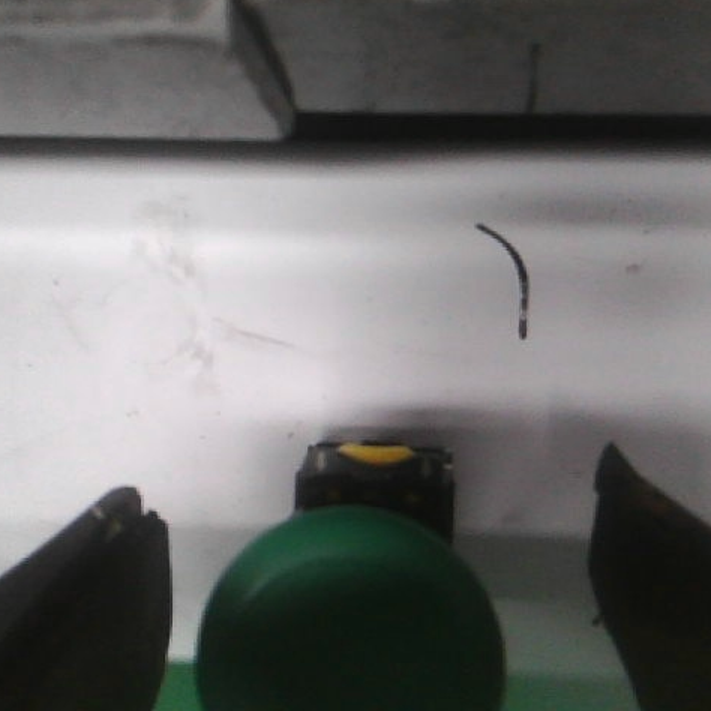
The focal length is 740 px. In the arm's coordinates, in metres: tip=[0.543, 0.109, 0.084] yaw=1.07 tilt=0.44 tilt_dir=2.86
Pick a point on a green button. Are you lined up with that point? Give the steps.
Green button: at (350, 609)
Where the gripper would land: (378, 536)
Offset right in the image ≈ -0.002 m
Offset up in the image ≈ -0.003 m
Image right, in the arm's axes = (cos(yaw), sin(yaw)) = (cos(1.07), sin(1.07)) = (0.480, 0.877)
Image up, in the arm's axes = (-sin(yaw), cos(yaw)) = (-0.877, 0.480)
Move = offset right × image right + offset up × image up = -0.002 × (0.480, 0.877) + (-0.003) × (-0.877, 0.480) = (0.002, -0.003) m
Target = tip + move = (0.543, 0.109) + (0.002, -0.003) = (0.545, 0.106) m
Distance to move = √(0.002² + (-0.003)²) = 0.004 m
Lined up (within 0.02 m)? 0.004 < 0.02, so yes
